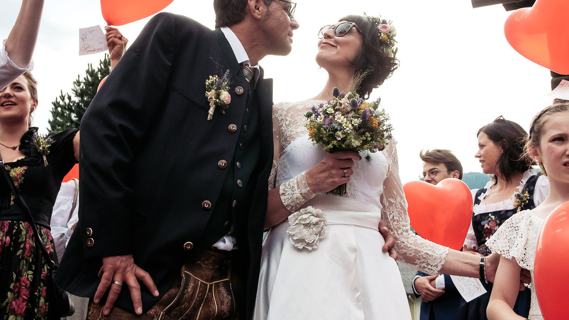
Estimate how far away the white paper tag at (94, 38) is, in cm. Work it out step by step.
Endpoints: (93, 25), (93, 53)
Real size ≈ 16.4 cm
Size in pixels = 53 − 25 = 28 px
Focal length ≈ 580 px
Distance = focal length × real size ÷ size in pixels = 580 × 16.4 ÷ 28 = 339.7 cm
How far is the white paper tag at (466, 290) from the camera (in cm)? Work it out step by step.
Endpoints: (451, 275), (469, 302)
Real size ≈ 18.0 cm
Size in pixels = √((469 − 451)² + (302 − 275)²) = 32 px
Distance = focal length × real size ÷ size in pixels = 580 × 18.0 ÷ 32 = 326.2 cm
